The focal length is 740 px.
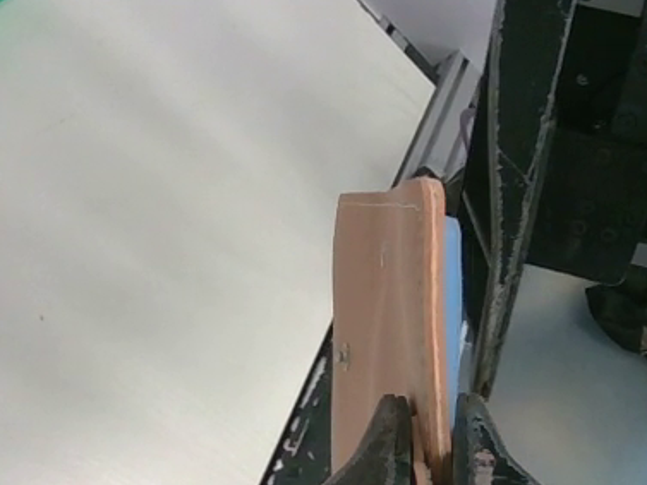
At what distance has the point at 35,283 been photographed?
47.0cm

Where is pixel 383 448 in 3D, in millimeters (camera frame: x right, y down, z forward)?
(9, 30, 105)

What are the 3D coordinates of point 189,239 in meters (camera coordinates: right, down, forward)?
(-0.092, -0.001, 0.549)

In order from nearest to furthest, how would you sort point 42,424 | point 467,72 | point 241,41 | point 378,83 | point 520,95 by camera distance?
1. point 520,95
2. point 42,424
3. point 241,41
4. point 378,83
5. point 467,72

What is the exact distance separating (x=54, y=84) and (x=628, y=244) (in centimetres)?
41.8

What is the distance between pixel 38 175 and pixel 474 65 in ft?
1.797

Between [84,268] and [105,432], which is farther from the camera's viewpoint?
[84,268]

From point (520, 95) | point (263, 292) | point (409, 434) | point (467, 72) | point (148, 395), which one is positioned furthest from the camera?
point (467, 72)

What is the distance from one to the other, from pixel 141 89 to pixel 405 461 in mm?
512

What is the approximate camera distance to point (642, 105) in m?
0.212

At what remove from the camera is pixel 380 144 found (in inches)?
28.39

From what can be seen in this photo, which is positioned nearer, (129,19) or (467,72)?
(129,19)

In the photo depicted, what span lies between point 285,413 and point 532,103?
38.3 cm

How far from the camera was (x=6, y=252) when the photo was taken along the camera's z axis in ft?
1.534

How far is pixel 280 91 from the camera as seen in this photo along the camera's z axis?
2.181 ft

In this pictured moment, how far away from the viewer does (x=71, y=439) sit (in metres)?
0.444

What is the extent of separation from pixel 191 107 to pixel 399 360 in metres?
0.491

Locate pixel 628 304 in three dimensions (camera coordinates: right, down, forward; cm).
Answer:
(36.1, 7.2, 83.3)

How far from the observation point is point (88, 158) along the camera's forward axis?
1.722 ft

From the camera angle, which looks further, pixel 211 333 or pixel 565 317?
pixel 565 317

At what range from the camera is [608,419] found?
786mm

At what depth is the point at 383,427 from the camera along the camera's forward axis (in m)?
0.115
